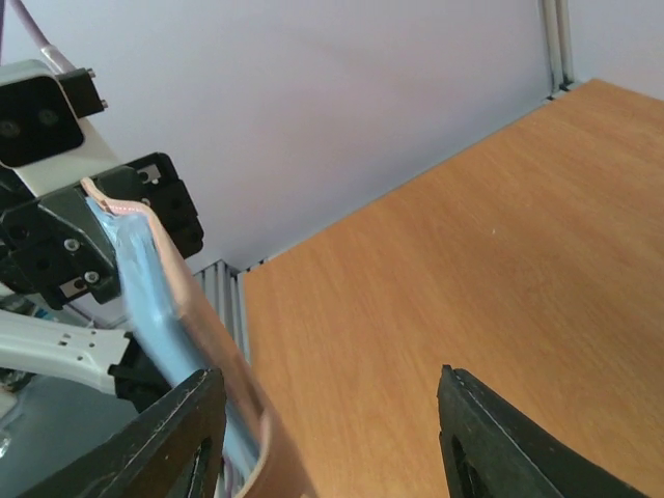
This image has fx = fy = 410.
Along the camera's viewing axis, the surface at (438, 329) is 19.3in out.
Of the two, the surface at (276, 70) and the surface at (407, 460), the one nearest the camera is the surface at (407, 460).
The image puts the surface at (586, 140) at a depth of 23.3in.
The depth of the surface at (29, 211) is 8.4in.
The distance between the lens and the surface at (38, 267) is 9.0in.
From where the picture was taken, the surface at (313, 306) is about 24.2in away.
